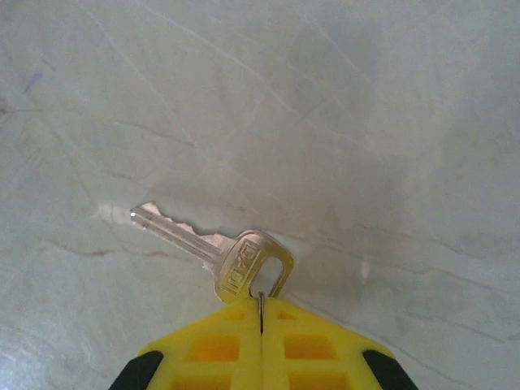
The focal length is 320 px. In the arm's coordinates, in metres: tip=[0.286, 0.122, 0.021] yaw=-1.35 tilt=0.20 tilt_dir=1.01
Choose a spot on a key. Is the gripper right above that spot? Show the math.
Key: pixel (236, 265)
Where the gripper would land: (266, 290)
Offset right in the image ≈ -0.009 m
Offset up in the image ≈ 0.008 m
Image right, in the arm's axes = (cos(yaw), sin(yaw)) = (cos(-1.35), sin(-1.35)) = (0.219, -0.976)
Image up, in the arm's axes = (-sin(yaw), cos(yaw)) = (0.976, 0.219)
Move = offset right · image right + offset up · image up = -0.009 · (0.219, -0.976) + 0.008 · (0.976, 0.219) = (0.006, 0.011) m
New position = tip + move = (0.286, 0.122) + (0.006, 0.011) = (0.292, 0.133) m
Length of the move = √(0.006² + 0.011²) = 0.013 m
Lined up (within 0.02 m)? 0.013 < 0.02, so yes
